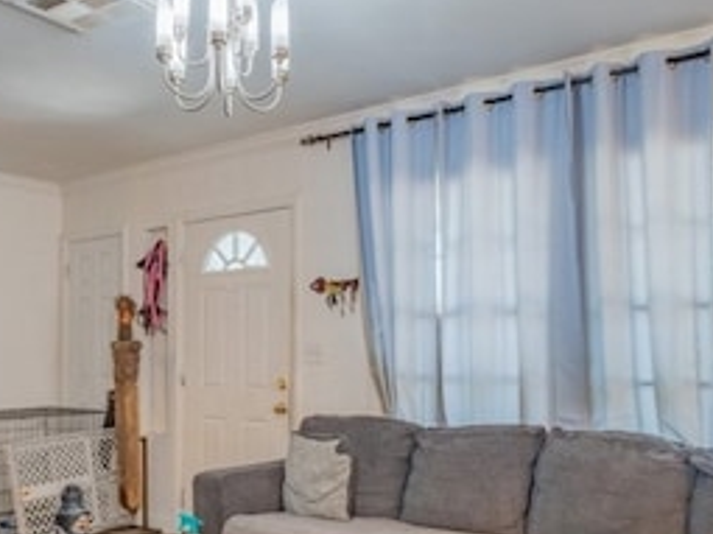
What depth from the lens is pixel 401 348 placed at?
409 centimetres

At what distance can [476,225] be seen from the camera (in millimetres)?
3920

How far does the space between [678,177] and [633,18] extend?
2.13ft

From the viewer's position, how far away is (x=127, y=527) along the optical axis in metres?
5.14

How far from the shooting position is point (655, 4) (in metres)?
3.30

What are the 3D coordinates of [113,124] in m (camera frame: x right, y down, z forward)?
(-1.39, -0.79, 4.57)

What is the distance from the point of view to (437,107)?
414cm

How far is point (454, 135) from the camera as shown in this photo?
409cm

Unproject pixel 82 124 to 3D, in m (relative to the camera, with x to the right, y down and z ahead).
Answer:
(-1.56, -0.79, 4.54)

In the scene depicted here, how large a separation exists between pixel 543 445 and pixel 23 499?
3106 mm

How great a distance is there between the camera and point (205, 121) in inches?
182

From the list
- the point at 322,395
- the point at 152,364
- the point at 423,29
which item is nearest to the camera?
the point at 423,29

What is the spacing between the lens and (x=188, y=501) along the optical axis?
499cm

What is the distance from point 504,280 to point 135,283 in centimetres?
274

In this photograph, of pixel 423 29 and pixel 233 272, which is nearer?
pixel 423 29

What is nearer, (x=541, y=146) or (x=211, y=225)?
(x=541, y=146)

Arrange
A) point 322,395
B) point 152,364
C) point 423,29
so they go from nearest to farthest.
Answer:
point 423,29, point 322,395, point 152,364

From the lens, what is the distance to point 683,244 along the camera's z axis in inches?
136

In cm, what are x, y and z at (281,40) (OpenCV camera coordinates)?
(-22, -63, 235)

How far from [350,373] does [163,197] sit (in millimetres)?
1930

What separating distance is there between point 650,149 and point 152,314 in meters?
3.21

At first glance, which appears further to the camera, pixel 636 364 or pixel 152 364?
pixel 152 364

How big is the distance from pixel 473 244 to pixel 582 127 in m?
0.69
